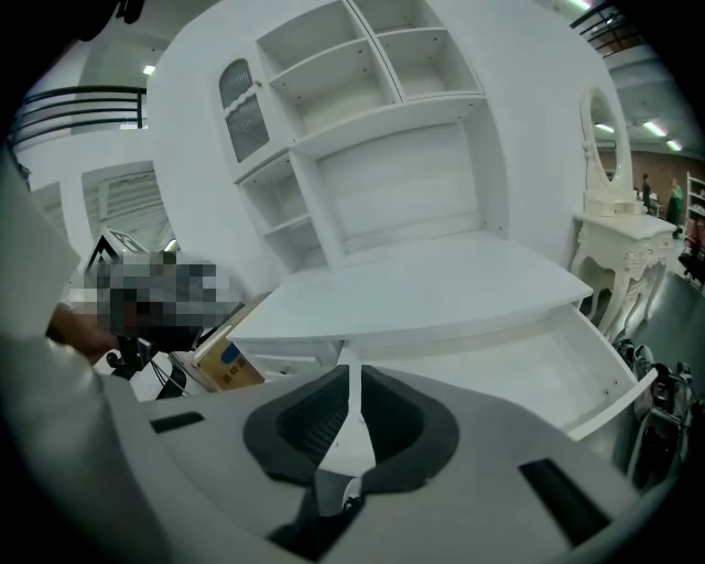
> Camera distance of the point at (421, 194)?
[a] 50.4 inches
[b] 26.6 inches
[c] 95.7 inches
[b] 26.6 inches
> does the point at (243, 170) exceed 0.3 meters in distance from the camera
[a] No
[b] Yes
[b] Yes
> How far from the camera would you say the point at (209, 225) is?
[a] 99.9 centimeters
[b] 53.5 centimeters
[a] 99.9 centimeters
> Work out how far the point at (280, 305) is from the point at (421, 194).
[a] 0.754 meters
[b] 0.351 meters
[a] 0.754 meters
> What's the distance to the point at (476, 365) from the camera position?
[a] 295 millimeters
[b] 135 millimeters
[a] 295 millimeters
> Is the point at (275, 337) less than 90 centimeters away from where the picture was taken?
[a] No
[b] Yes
[b] Yes
